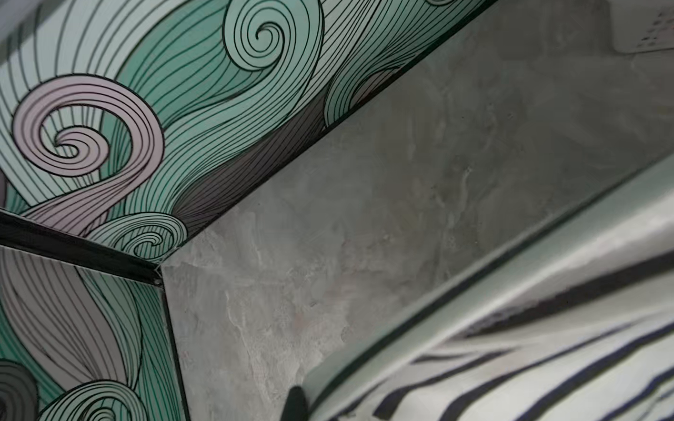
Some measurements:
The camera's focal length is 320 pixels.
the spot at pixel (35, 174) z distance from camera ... 40.5 cm.
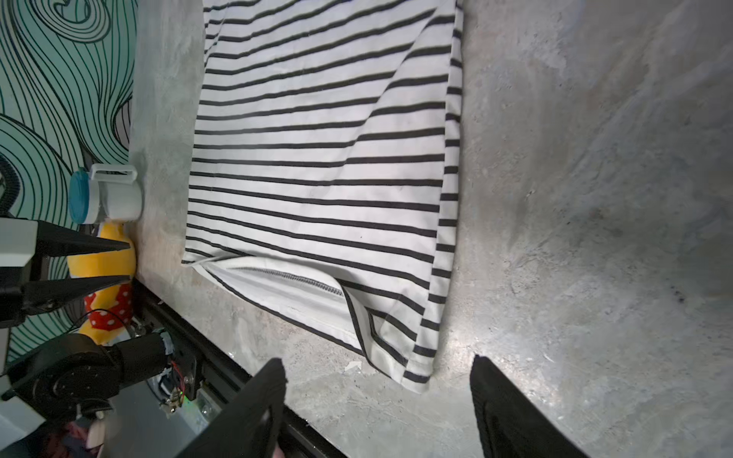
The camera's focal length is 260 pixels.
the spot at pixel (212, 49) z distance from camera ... 36.9 cm.
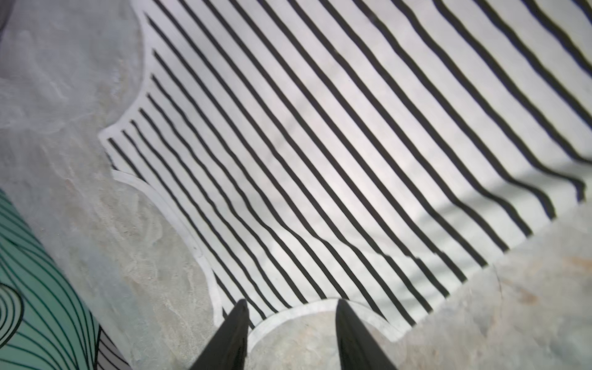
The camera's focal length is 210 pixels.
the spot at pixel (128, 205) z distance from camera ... 25.9 cm.
